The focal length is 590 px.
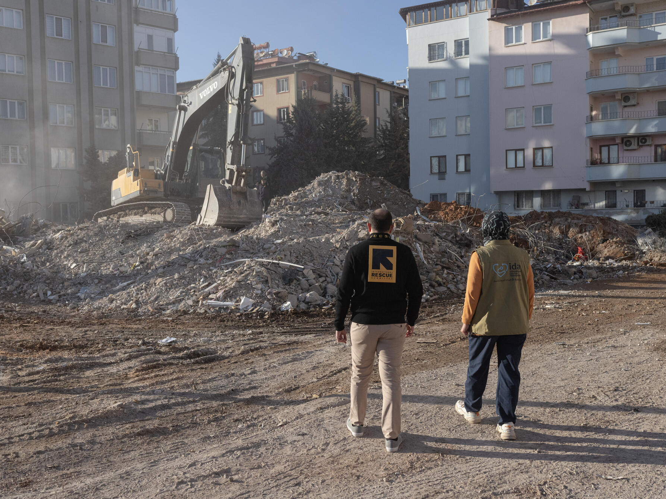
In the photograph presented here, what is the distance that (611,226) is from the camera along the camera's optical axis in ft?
74.2

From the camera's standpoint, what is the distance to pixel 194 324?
1015cm

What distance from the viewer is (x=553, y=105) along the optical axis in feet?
118

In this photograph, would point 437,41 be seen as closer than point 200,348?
No

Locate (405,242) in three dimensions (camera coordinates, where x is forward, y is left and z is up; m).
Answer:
(14.22, -1.75, 0.18)

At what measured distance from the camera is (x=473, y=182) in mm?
39503

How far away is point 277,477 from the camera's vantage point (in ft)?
13.0

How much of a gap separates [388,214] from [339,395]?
219 cm

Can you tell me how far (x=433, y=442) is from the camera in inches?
178

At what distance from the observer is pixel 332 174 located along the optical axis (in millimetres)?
21321

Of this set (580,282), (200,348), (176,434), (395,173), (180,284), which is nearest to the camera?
(176,434)

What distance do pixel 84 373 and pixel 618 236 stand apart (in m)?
20.4

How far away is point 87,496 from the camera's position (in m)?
3.74

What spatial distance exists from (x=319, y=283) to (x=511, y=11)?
31.7 m

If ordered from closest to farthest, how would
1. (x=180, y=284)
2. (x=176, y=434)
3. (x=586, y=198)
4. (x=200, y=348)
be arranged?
(x=176, y=434) < (x=200, y=348) < (x=180, y=284) < (x=586, y=198)

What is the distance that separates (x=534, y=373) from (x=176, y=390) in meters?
3.82

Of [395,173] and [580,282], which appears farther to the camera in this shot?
[395,173]

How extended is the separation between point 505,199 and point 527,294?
35208 millimetres

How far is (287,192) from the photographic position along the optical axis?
135ft

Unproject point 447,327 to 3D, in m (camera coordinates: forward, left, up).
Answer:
(9.53, -1.86, -1.26)

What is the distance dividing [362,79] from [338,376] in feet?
158

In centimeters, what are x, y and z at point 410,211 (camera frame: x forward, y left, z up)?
(2073, -272, 135)

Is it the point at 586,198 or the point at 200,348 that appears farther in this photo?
the point at 586,198
